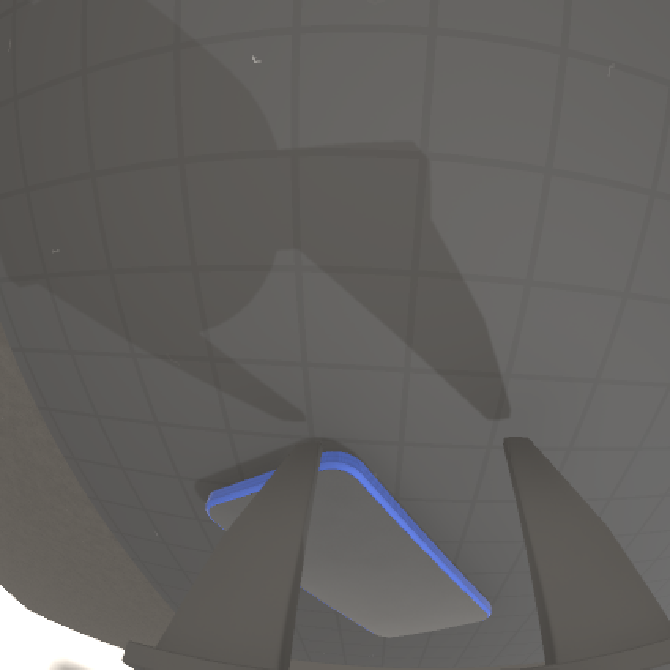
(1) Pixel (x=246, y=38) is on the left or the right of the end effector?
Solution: Left.
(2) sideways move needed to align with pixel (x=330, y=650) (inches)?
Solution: Left: 2 in.
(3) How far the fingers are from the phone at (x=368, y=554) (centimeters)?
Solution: 7 cm.
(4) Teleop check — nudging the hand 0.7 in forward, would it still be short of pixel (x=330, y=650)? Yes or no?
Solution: No.
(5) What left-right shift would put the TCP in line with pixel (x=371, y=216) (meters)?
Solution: Left: 0.01 m.
